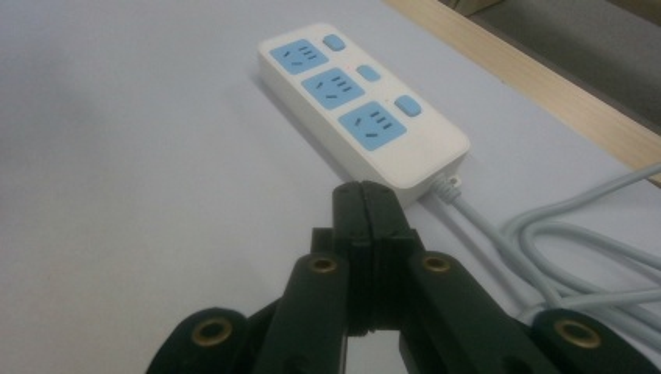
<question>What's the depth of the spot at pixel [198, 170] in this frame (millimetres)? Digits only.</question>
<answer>229</answer>
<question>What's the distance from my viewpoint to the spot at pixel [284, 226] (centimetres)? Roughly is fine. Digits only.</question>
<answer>21</answer>
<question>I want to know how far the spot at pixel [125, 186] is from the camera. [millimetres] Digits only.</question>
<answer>217</answer>
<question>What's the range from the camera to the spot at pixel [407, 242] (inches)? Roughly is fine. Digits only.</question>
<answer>3</answer>
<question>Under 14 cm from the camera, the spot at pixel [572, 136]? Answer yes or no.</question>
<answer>no</answer>
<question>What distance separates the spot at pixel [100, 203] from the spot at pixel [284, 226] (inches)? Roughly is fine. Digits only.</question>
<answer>5</answer>
